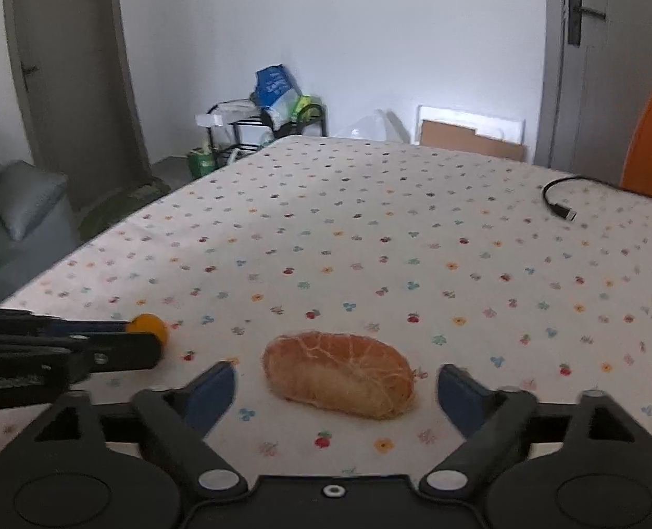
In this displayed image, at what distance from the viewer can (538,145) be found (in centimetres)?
135.3

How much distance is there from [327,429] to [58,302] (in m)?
0.23

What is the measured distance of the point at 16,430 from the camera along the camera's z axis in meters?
0.15

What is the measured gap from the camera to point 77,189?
2.13m

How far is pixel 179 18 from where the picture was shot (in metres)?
1.90

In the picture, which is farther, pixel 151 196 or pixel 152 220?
pixel 151 196

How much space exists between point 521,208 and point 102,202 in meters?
2.66

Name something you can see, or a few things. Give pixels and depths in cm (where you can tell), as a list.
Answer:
- peeled pale-orange fruit (338, 373): 15.8 cm
- black cable (562, 208)

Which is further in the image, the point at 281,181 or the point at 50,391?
the point at 281,181

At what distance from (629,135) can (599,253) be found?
1372 millimetres

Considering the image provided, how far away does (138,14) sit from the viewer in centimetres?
196.6

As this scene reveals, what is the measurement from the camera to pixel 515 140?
139.1cm

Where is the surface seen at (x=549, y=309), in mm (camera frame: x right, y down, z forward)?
(132, 26, 203)

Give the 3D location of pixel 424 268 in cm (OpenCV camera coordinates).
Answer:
(6.3, 0.2, 24.6)

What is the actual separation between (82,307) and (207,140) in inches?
81.21

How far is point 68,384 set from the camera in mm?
116

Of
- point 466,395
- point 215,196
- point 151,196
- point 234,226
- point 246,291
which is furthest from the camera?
point 151,196

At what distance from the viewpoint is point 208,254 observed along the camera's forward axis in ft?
0.92
